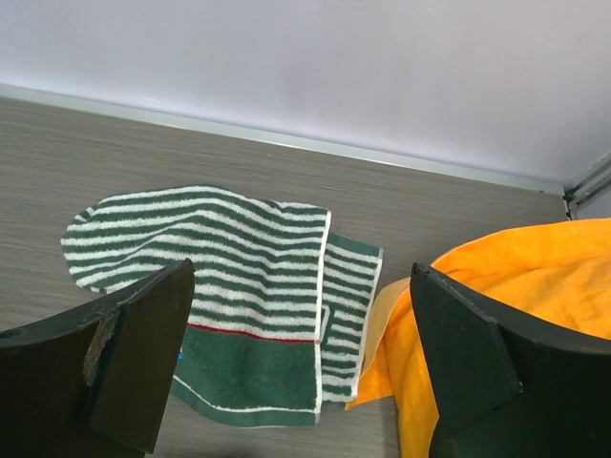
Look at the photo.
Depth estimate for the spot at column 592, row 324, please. Estimated at 281 mm.
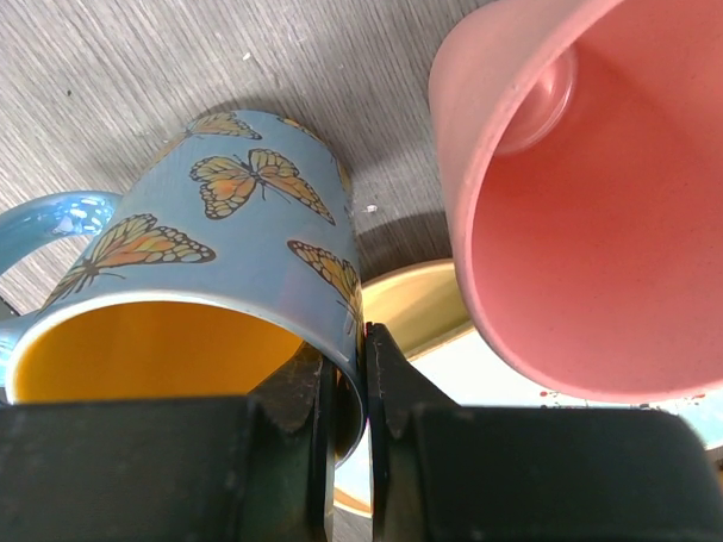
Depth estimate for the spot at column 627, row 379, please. Estimated at 104 mm.
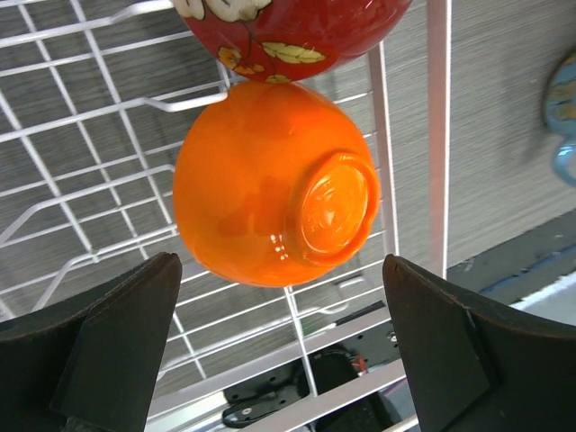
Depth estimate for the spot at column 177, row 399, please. Estimated at 271 mm.
